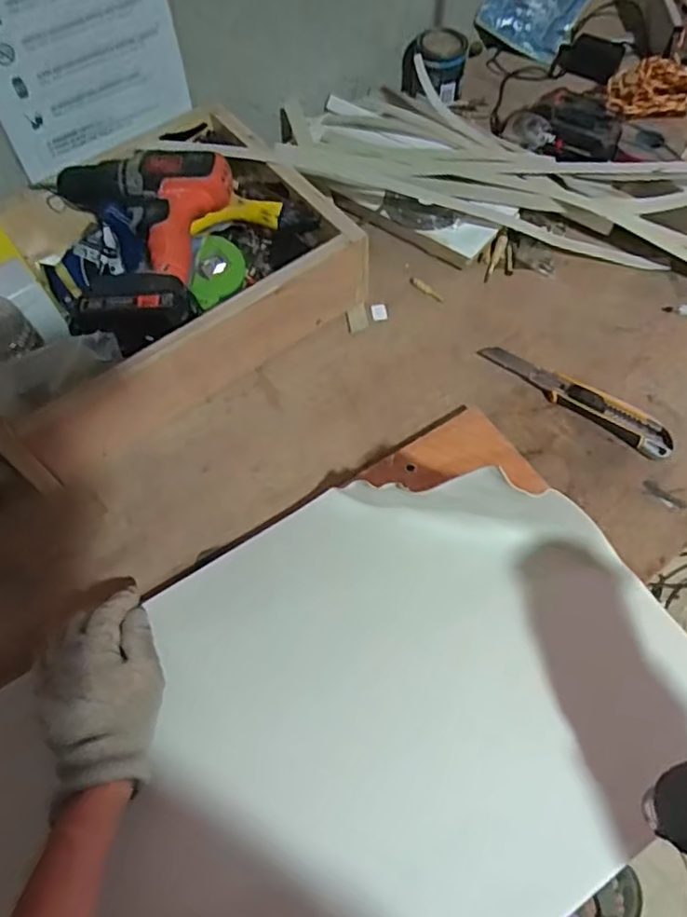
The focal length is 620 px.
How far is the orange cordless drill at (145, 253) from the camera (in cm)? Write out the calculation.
Opposite edges: (138, 152), (138, 351)
Actual size across the view ≈ 20.2 cm
Size in the image = 351 - 152 = 199 px
Distance from the camera = focal length · actual size / size in the image = 620 · 20.2 / 199 = 62.9 cm
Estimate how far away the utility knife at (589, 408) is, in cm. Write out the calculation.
Opposite edges: (490, 346), (673, 453)
Actual size across the view ≈ 21.7 cm
Size in the image = √((673 - 490)² + (453 - 346)²) = 212 px
Distance from the camera = focal length · actual size / size in the image = 620 · 21.7 / 212 = 63.5 cm
